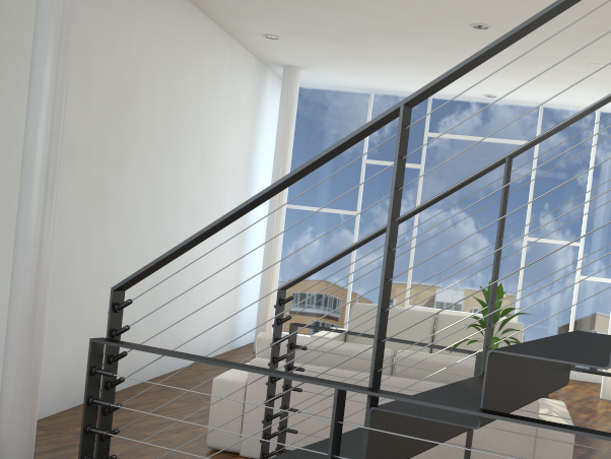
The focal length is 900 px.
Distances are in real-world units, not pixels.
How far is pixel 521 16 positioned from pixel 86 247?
276 centimetres

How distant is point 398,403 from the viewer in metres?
2.02

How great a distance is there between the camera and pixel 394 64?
276 inches

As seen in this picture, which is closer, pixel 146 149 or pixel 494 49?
pixel 494 49

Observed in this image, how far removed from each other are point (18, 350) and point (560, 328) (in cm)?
571

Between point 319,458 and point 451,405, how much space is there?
17.2 inches

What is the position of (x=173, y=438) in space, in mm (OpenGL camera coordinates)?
(-628, -988, -4228)

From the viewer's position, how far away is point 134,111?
16.7ft

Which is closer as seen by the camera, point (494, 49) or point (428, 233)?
point (494, 49)

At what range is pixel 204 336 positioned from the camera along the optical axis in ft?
22.2

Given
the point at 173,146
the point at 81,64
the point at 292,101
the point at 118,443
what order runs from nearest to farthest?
1. the point at 118,443
2. the point at 81,64
3. the point at 173,146
4. the point at 292,101

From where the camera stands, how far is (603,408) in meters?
6.49

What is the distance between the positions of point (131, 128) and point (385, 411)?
3405 millimetres

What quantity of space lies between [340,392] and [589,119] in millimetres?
6751

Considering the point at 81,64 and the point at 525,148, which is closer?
the point at 525,148

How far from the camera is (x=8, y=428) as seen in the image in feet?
11.5

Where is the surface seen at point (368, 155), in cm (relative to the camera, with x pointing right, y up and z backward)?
(59, 68, -846)

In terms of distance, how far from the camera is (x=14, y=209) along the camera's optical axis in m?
3.94

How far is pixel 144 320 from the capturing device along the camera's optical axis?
18.2ft

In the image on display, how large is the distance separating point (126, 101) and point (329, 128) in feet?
12.4

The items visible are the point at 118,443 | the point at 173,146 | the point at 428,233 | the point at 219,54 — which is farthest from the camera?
the point at 428,233

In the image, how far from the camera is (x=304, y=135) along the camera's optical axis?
8588 mm

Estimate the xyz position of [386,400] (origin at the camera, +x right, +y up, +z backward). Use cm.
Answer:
(35, -74, -387)
